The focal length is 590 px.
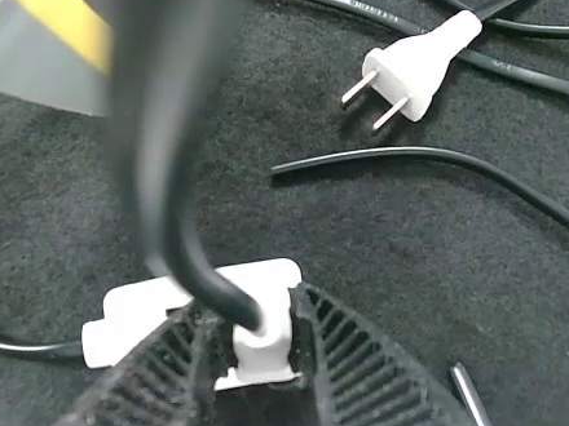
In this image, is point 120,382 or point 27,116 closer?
point 120,382

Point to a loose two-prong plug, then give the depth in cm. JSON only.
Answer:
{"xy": [417, 69], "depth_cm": 17.2}

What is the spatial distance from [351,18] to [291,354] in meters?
0.118

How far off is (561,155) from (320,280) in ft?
0.276

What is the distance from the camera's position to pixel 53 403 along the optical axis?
15.6 cm

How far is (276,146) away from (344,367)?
0.090 m

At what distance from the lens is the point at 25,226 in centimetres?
17.2

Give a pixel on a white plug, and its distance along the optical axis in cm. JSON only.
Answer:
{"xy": [263, 288], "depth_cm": 13.0}

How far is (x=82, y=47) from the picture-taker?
12.1 centimetres

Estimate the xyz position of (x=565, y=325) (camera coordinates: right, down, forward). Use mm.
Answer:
(78, 32, 161)

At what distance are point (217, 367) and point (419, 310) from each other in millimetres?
71

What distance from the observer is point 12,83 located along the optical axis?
0.118m

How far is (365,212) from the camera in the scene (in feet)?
0.566

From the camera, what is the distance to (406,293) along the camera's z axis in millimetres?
165

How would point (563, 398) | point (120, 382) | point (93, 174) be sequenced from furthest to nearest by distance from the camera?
point (93, 174) > point (563, 398) > point (120, 382)

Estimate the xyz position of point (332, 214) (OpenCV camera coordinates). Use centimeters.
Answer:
(1.4, 0.1, 17.2)

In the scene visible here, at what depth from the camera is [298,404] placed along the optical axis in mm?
155

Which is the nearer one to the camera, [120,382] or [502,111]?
[120,382]

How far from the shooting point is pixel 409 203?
0.173 metres
